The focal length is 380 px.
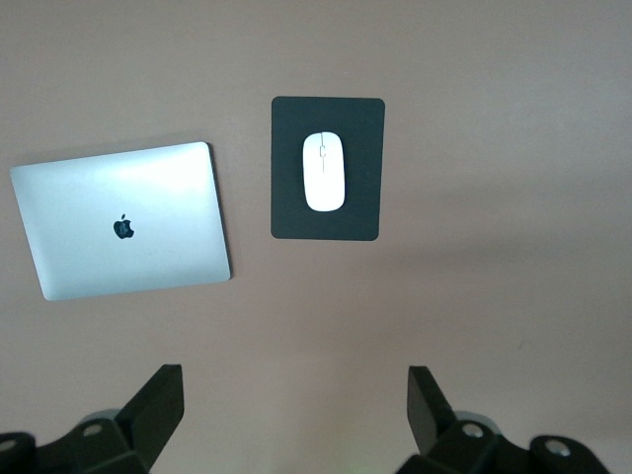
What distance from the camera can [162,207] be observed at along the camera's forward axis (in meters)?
0.57

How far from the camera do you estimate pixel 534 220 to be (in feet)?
1.92

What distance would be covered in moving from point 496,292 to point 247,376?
1.403ft

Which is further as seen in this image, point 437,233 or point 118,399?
point 118,399

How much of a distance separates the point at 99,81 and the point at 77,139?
0.09 metres

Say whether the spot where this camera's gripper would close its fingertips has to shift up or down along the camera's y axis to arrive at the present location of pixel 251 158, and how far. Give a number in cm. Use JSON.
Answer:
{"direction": "up", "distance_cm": 18.5}

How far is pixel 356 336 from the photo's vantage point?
2.039 feet

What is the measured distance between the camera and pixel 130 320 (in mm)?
619

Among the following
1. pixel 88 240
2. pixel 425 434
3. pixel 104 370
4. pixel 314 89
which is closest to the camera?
pixel 425 434

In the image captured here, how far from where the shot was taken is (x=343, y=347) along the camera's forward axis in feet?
2.05

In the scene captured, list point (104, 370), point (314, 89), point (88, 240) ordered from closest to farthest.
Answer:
1. point (314, 89)
2. point (88, 240)
3. point (104, 370)

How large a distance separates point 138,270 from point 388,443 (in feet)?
1.67

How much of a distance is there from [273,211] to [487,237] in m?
0.33

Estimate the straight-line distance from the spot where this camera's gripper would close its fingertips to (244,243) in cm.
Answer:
44.6

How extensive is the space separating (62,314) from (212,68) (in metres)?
0.46

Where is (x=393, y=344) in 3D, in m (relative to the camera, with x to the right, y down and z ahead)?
(0.121, 0.168, 0.624)

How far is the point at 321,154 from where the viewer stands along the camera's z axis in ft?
1.78

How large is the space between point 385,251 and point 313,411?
30.0cm

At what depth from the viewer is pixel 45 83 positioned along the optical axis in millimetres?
551

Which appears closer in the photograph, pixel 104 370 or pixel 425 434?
pixel 425 434

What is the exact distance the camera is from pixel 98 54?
54.3 cm

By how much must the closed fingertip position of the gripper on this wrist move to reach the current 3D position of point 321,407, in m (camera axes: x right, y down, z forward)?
(0.014, 0.219, 0.482)

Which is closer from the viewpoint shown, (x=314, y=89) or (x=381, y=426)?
(x=314, y=89)

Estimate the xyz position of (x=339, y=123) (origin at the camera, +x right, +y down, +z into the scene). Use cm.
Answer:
(2.9, -17.1, 55.8)

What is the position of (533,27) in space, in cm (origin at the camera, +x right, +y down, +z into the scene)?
(30.2, -30.1, 53.3)

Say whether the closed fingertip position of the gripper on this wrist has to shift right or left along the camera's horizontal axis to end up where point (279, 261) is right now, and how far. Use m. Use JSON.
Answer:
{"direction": "left", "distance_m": 0.051}

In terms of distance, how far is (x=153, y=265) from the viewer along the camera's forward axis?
592 millimetres
